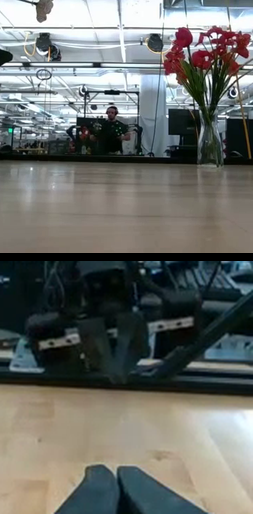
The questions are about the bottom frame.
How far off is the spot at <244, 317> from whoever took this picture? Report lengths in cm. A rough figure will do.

79 cm.

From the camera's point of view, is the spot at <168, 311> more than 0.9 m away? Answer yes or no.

No.

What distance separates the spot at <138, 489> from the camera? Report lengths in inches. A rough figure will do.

4 in.

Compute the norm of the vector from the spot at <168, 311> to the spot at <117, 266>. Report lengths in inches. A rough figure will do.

3 in.

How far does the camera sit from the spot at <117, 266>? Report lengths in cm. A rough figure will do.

53 cm.

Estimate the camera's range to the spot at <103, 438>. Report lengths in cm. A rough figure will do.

61 cm.

